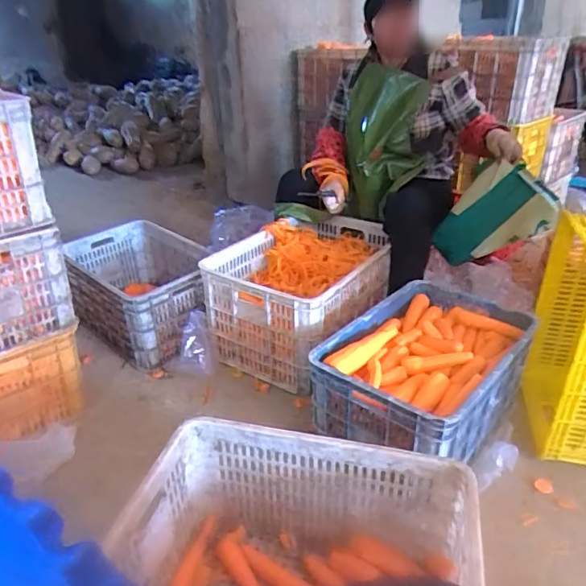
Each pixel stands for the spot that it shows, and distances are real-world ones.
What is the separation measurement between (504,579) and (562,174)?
2.021 metres

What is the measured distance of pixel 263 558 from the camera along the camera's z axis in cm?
97.4

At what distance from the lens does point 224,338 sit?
154.2 cm

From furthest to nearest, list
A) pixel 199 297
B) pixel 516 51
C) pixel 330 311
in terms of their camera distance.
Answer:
1. pixel 516 51
2. pixel 199 297
3. pixel 330 311

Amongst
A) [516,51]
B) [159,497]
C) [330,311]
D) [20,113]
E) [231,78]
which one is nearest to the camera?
[159,497]

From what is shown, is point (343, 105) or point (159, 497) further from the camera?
point (343, 105)

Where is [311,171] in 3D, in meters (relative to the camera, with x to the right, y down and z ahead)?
(0.066, -0.439, 1.822)

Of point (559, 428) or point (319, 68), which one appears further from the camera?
point (319, 68)

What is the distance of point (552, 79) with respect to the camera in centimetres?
192.3

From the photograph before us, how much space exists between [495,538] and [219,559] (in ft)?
1.864

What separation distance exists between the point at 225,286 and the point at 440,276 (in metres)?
0.893

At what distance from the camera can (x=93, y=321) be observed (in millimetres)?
1750

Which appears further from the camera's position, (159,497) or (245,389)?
(245,389)

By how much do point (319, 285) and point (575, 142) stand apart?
4.940 ft

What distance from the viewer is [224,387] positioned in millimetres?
1514

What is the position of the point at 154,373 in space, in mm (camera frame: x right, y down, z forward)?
(-422, 247, 1539)

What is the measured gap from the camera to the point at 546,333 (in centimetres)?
144.6

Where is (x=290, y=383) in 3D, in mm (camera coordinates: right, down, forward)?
(-8, 262, 1458)

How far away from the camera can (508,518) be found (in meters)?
1.072

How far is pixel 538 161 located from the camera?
2.159m

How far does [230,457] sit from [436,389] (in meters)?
0.474

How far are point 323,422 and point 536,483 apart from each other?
502 mm

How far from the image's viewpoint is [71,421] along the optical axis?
1393 mm
